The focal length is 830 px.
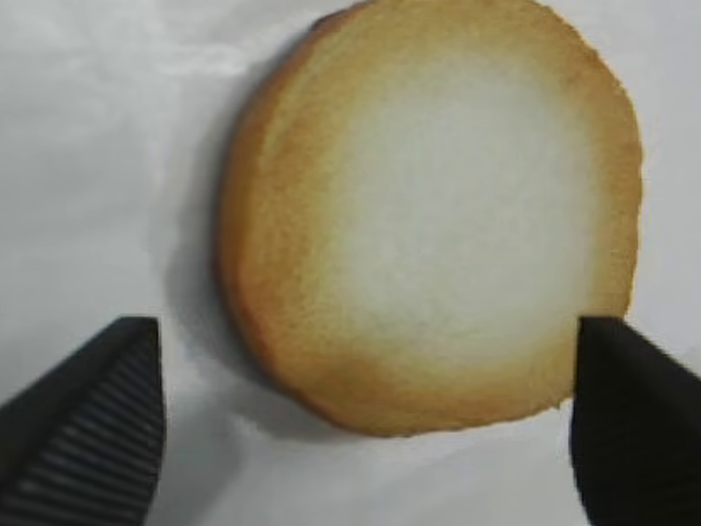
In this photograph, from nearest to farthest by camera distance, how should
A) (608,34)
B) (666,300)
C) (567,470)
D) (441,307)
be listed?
(567,470) < (441,307) < (608,34) < (666,300)

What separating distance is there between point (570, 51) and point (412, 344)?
0.234 ft

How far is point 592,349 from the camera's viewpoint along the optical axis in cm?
10.7

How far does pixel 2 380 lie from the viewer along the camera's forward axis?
0.15 metres

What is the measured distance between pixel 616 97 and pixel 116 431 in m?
0.13

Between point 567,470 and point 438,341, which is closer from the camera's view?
point 567,470

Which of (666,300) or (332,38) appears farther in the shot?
(666,300)

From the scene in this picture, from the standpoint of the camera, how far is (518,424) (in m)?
0.21

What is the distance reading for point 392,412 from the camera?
0.17 metres

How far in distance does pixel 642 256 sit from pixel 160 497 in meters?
0.15

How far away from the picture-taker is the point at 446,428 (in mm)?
178

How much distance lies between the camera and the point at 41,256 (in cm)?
15.2

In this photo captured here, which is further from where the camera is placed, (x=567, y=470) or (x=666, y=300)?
(x=666, y=300)

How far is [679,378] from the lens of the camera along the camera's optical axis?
9.8cm

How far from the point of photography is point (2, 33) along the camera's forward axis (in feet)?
0.47

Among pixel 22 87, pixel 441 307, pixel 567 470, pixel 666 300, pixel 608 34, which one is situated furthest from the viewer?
pixel 666 300

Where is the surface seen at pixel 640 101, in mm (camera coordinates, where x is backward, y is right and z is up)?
(-206, 73, 41)

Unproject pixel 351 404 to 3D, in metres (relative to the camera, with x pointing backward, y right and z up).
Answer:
(-0.167, 0.000, -0.028)

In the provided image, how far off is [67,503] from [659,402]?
61 millimetres

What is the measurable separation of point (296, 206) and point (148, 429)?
0.204 ft

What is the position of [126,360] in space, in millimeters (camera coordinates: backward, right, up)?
(-104, -27, -12)

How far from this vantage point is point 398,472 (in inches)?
7.62
